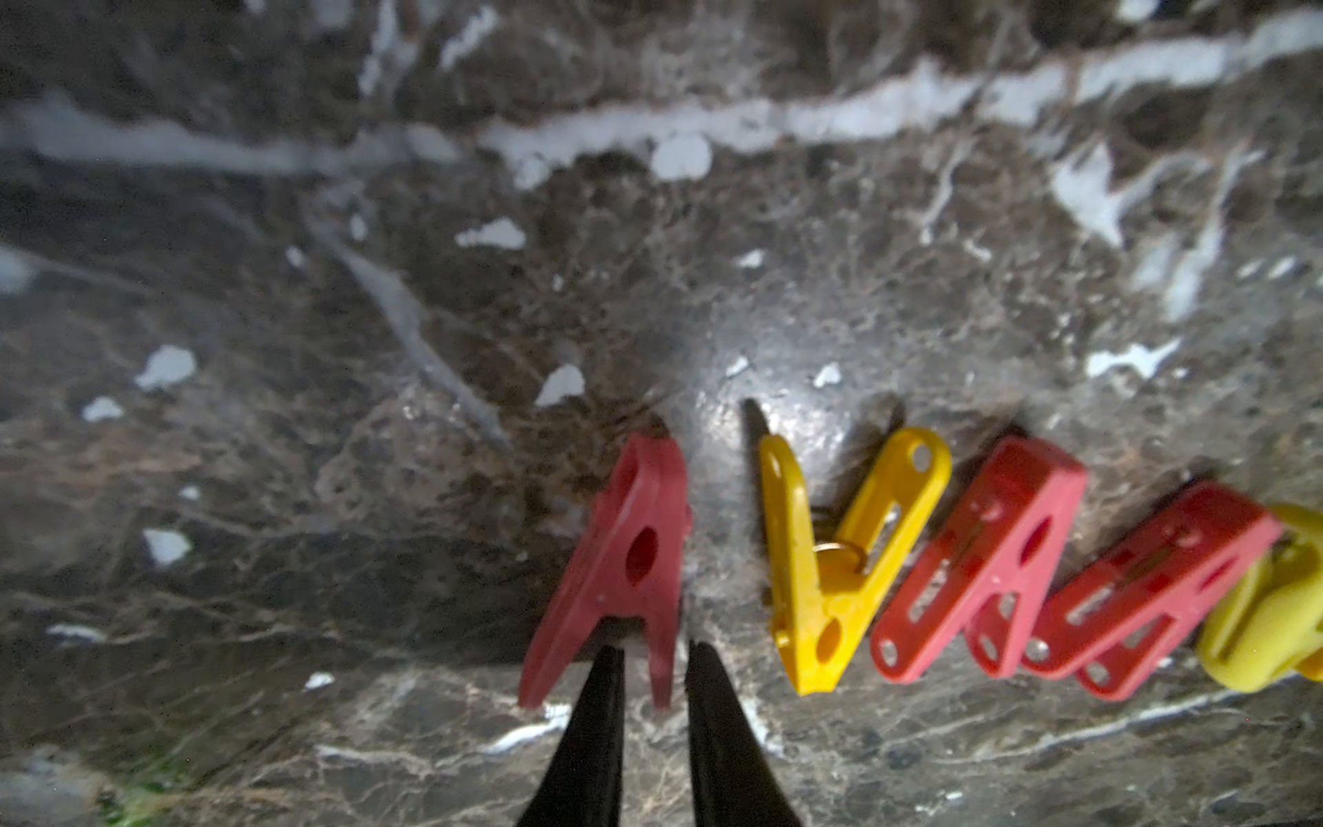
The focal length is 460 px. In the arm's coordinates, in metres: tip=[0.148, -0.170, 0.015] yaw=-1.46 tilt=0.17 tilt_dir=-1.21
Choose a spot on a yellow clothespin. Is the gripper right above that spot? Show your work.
Yellow clothespin: at (829, 593)
Going straight down, the gripper lands at: (650, 664)
Error right in the picture: about 0.032 m
Error up in the picture: about 0.021 m
Picture right, in the arm's axes = (cos(yaw), sin(yaw)) = (cos(-1.46), sin(-1.46)) = (0.111, -0.994)
Picture up, in the arm's axes = (-sin(yaw), cos(yaw)) = (0.994, 0.111)
Move = error right * picture right + error up * picture up = 0.032 * (0.111, -0.994) + 0.021 * (0.994, 0.111) = (0.024, -0.029) m
New position = tip + move = (0.148, -0.170) + (0.024, -0.029) = (0.172, -0.199) m
Distance to move = sqrt(0.024^2 + (-0.029)^2) = 0.038 m
Lined up (within 0.02 m)? 0.038 >= 0.02, so no
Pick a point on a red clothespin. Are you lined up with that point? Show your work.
Red clothespin: at (999, 544)
Going straight down, the gripper lands at: (650, 664)
Error right in the picture: about 0.065 m
Error up in the picture: about 0.026 m
Picture right, in the arm's axes = (cos(yaw), sin(yaw)) = (cos(-1.46), sin(-1.46)) = (0.111, -0.994)
Picture up, in the arm's axes = (-sin(yaw), cos(yaw)) = (0.994, 0.111)
Move = error right * picture right + error up * picture up = 0.065 * (0.111, -0.994) + 0.026 * (0.994, 0.111) = (0.033, -0.062) m
New position = tip + move = (0.148, -0.170) + (0.033, -0.062) = (0.181, -0.232) m
Distance to move = sqrt(0.033^2 + (-0.062)^2) = 0.070 m
Lined up (within 0.02 m)? 0.070 >= 0.02, so no
